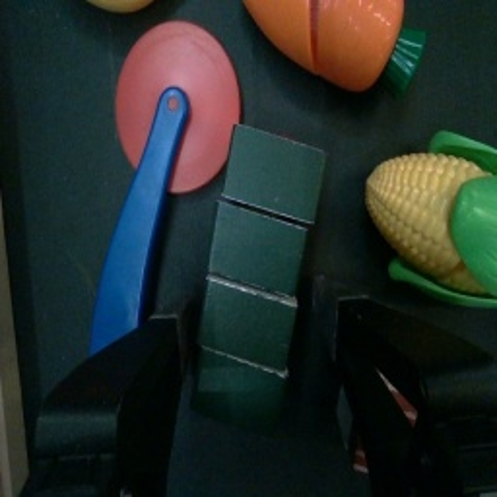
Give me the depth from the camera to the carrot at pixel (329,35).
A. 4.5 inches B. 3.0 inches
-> A
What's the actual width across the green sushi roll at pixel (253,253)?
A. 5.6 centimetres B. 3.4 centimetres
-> B
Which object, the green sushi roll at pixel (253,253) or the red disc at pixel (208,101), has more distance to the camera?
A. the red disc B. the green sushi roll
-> A
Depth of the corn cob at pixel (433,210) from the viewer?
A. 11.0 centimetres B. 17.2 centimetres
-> A
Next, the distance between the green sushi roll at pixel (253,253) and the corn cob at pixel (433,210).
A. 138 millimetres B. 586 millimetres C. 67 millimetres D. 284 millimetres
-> C
